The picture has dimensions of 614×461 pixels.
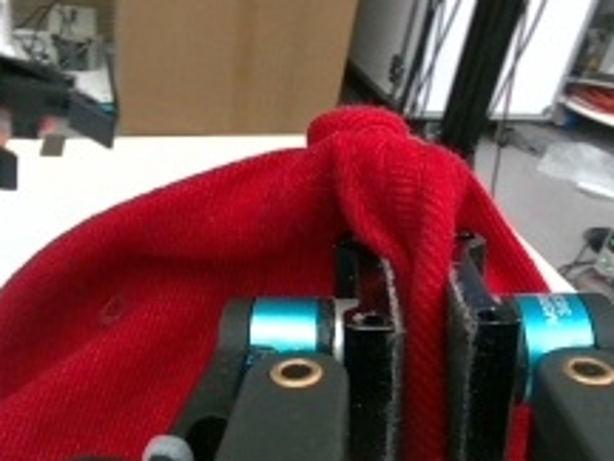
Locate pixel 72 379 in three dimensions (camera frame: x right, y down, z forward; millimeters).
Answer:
(-48, 31, 128)

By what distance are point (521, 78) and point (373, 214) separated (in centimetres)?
255.8

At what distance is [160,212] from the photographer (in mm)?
137

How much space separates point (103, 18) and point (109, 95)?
49.9cm

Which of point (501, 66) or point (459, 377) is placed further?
point (501, 66)

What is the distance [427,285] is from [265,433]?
0.120 ft

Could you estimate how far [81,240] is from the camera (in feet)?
0.467

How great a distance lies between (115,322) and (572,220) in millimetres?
2168

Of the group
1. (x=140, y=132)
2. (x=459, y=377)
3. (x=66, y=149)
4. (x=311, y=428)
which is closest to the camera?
(x=311, y=428)

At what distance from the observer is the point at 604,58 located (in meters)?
2.999

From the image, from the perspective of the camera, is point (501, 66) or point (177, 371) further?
point (501, 66)

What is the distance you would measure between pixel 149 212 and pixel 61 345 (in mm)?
45

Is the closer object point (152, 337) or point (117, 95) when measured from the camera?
point (152, 337)

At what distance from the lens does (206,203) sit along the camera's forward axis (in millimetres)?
134

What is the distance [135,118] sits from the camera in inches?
80.01

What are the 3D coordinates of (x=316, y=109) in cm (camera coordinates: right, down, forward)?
(3.8, -42.2, 218.5)

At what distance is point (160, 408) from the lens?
0.432 feet

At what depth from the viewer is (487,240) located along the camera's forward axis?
11.0 centimetres

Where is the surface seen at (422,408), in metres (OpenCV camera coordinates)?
(0.017, 0.026, 0.088)

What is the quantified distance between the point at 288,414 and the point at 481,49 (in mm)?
1468

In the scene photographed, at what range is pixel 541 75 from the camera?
247.9 centimetres

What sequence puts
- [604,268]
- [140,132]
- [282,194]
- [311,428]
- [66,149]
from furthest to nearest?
[140,132], [604,268], [66,149], [282,194], [311,428]

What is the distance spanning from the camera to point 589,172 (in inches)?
95.99
